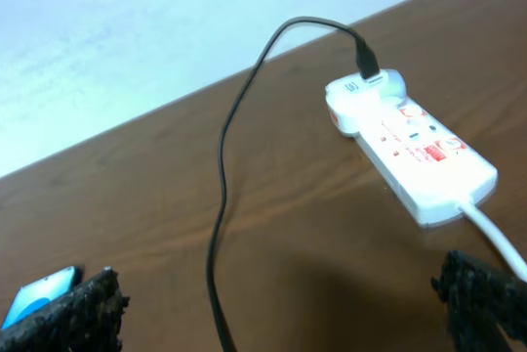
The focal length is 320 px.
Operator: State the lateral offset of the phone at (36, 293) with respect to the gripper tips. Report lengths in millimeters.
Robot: left: 239
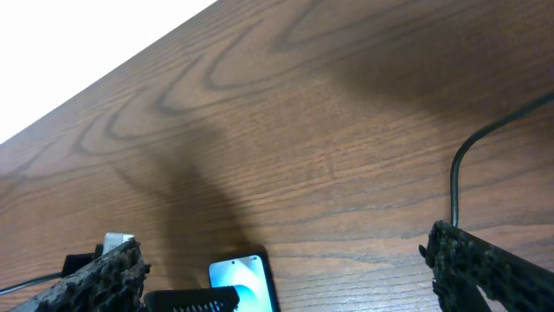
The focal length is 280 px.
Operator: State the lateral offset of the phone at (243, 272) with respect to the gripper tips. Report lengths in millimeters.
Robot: left: 33
